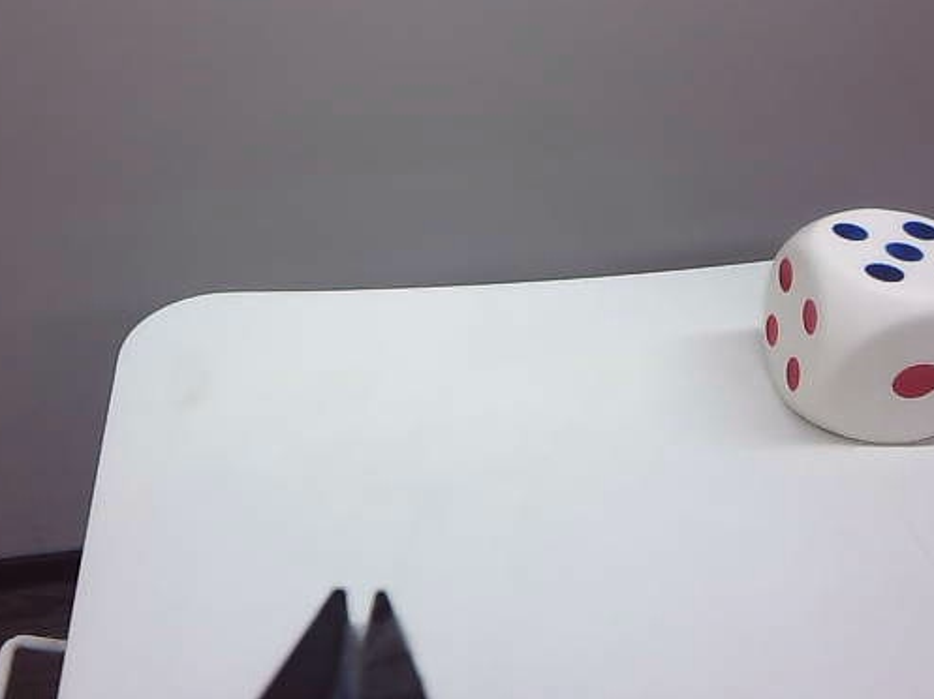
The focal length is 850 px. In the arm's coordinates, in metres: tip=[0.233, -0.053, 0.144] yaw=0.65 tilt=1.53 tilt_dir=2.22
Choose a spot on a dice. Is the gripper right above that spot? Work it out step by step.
Dice: pixel (887, 331)
Spot straight below the gripper: below the picture
Offset right in the picture ≈ 0.195 m
Offset up in the picture ≈ 0.244 m
Picture right, in the arm's axes = (cos(yaw), sin(yaw)) = (cos(0.65), sin(0.65)) = (0.796, 0.605)
Picture up, in the arm's axes = (-sin(yaw), cos(yaw)) = (-0.605, 0.796)
Move = offset right × picture right + offset up × picture up = 0.195 × (0.796, 0.605) + 0.244 × (-0.605, 0.796) = (0.008, 0.312) m
Target = tip + move = (0.233, -0.053) + (0.008, 0.312) = (0.241, 0.259) m
Distance to move = √(0.008² + 0.312²) = 0.312 m
Lined up (within 0.02 m)? 0.312 ≥ 0.02, so no
